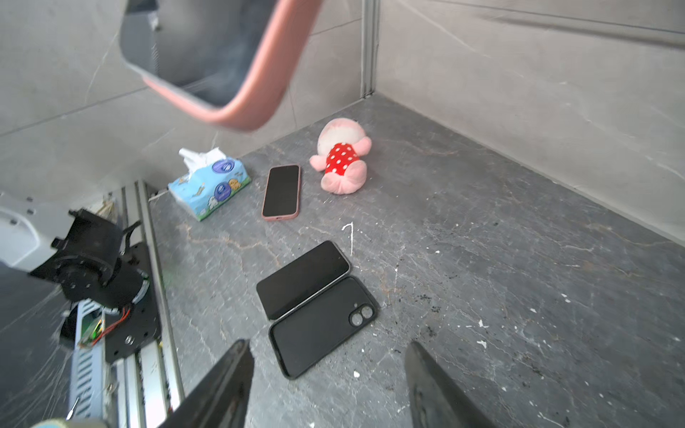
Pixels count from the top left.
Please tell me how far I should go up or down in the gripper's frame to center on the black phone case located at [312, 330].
down 19.9 cm
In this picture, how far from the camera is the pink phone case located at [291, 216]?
46.6 cm
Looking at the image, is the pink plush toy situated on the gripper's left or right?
right
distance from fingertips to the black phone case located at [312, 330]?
26.4 cm
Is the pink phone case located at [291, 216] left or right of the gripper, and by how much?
left 7.9 cm
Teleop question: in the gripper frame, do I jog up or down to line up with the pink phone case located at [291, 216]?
down
